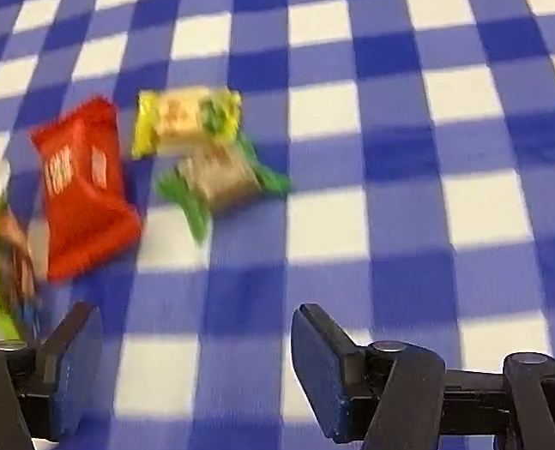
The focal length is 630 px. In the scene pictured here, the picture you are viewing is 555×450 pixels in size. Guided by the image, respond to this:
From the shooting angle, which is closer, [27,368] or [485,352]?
[27,368]

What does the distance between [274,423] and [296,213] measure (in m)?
0.077

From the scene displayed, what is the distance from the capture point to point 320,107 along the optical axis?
0.842 feet

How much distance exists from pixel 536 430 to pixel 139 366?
16.0 cm

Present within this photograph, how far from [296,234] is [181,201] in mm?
47

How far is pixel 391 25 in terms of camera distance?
0.273 metres

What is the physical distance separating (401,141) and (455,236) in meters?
0.045

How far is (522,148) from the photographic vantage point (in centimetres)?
22.5

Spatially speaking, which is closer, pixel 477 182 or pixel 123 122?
pixel 477 182

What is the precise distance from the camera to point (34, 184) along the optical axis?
0.268 meters

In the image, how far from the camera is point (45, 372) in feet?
0.300

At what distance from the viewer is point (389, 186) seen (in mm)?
230

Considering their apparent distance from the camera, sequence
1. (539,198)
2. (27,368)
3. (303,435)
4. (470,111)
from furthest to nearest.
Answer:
(470,111) → (539,198) → (303,435) → (27,368)

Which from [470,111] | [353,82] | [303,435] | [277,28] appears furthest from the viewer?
[277,28]

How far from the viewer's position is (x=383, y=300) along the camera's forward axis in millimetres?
208

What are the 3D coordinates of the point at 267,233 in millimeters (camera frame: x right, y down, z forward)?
(-4, 3, 230)

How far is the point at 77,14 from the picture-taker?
0.332m

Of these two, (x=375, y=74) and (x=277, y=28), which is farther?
(x=277, y=28)

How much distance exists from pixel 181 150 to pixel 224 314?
0.075 m

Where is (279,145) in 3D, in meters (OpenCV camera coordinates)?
(0.001, -0.031, 0.251)

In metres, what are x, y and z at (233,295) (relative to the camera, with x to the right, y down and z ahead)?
(-0.015, 0.024, 0.219)

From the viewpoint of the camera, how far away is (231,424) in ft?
0.640
